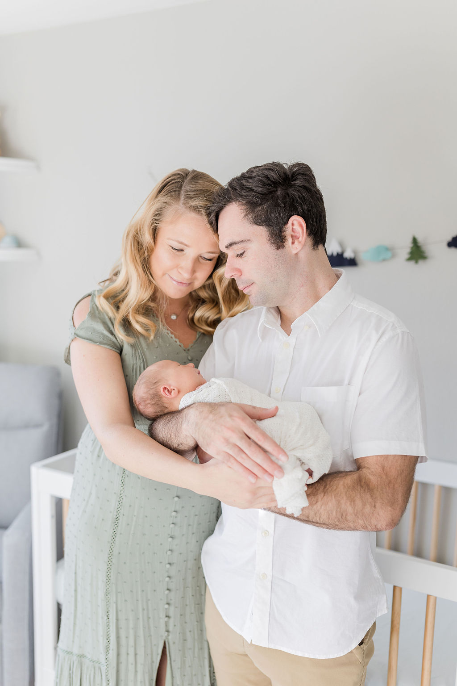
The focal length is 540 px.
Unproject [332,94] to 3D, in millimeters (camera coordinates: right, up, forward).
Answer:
(391, 932, 2039)

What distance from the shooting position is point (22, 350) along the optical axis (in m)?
2.90

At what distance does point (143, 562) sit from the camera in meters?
1.42

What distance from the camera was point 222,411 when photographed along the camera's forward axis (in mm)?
1091

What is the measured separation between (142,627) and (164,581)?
131 mm

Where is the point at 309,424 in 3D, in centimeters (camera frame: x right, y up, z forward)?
(16, -16, 109)

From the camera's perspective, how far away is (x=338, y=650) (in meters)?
1.15

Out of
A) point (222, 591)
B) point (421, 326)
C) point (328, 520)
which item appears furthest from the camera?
point (421, 326)

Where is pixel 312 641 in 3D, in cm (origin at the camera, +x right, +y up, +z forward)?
(18, -63, 115)

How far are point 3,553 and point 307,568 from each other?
1444 mm

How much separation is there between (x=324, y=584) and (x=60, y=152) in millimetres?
2307

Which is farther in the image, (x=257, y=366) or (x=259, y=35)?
(x=259, y=35)

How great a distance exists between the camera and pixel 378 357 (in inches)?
44.4

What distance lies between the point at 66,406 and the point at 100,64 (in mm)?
1652

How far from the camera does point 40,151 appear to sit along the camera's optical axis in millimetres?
2691

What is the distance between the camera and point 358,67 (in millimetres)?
1972

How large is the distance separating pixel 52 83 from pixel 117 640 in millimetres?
2412

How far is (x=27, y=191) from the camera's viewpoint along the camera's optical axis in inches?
108

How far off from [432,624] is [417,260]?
3.91 feet

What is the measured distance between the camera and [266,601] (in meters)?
1.19

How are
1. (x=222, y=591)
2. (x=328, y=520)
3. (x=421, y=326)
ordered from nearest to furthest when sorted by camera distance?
(x=328, y=520) < (x=222, y=591) < (x=421, y=326)

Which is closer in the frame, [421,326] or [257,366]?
[257,366]

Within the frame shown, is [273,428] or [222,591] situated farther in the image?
[222,591]
